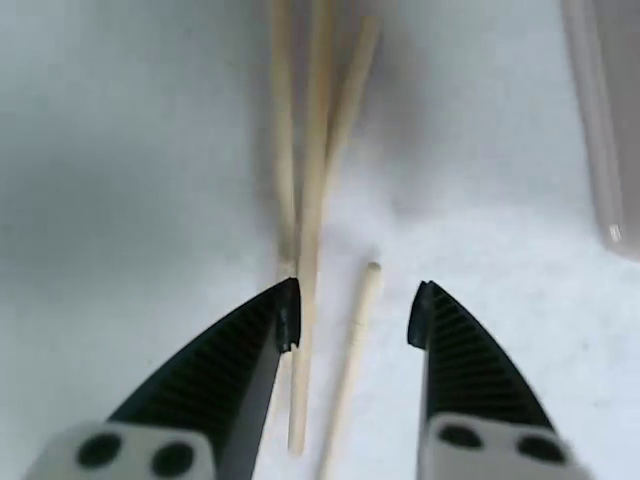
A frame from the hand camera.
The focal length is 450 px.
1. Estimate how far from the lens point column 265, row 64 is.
5.0in
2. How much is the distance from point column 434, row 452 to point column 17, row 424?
6.2in
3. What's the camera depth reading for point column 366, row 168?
5.4in
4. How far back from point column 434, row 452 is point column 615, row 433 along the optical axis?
3.9in
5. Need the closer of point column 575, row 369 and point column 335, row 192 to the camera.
point column 335, row 192
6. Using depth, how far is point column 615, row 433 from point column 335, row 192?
5.6in
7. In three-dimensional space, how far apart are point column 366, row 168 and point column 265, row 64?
1.6in
